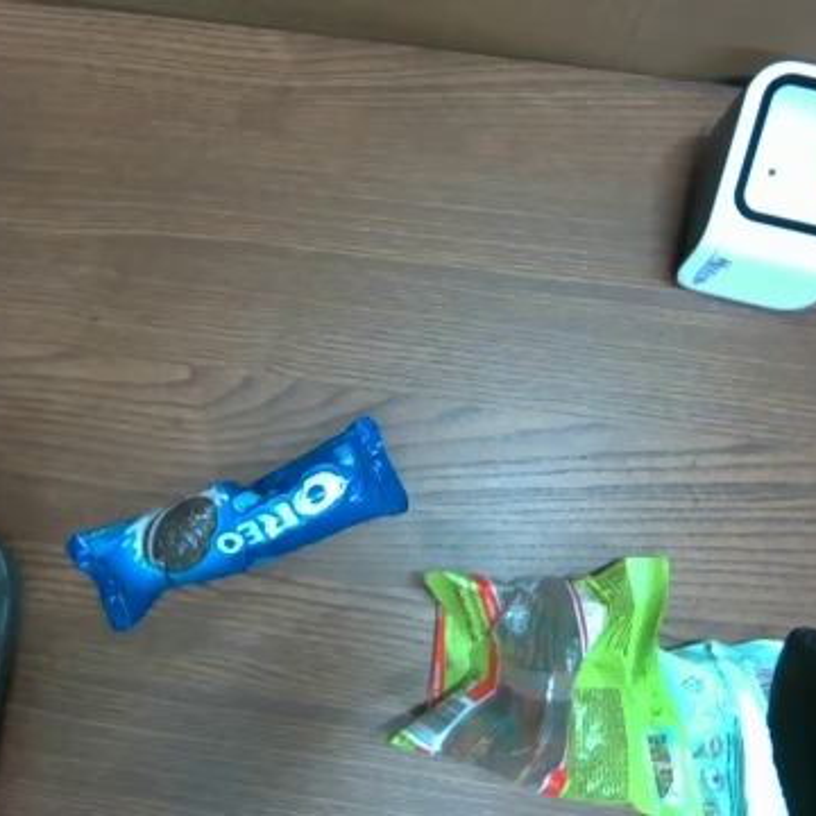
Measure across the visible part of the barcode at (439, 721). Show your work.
True span ≈ 3.6 cm
Edges: (418, 743), (464, 697)
Span in the image = √((464 − 418)² + (743 − 697)²) = 65 px
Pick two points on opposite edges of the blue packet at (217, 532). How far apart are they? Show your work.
True span ≈ 18.2 cm
Edges: (96, 584), (388, 460)
Span in the image = √((388 − 96)² + (584 − 460)²) = 317 px
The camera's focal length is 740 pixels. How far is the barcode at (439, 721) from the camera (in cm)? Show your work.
Distance = focal length × true span ÷ span in the image = 740 × 3.6 ÷ 65 = 41.0 cm
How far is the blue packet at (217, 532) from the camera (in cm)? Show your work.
Distance = focal length × true span ÷ span in the image = 740 × 18.2 ÷ 317 = 42.5 cm
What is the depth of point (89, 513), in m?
0.457
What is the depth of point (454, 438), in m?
0.467
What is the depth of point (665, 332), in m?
0.482
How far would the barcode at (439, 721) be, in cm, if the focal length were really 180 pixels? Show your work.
Distance = focal length × true span ÷ span in the image = 180 × 3.6 ÷ 65 = 10.0 cm
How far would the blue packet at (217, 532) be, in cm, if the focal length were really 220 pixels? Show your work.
Distance = focal length × true span ÷ span in the image = 220 × 18.2 ÷ 317 = 12.6 cm
